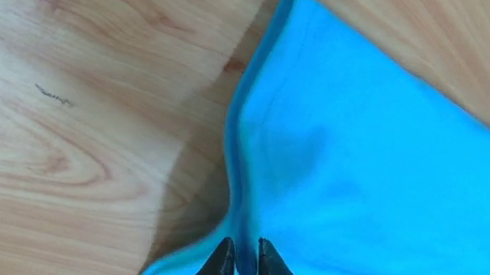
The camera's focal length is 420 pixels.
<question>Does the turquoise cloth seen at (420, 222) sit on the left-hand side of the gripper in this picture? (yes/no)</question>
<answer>no</answer>
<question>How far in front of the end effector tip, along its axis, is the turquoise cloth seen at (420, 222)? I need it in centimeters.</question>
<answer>6.6 centimeters</answer>
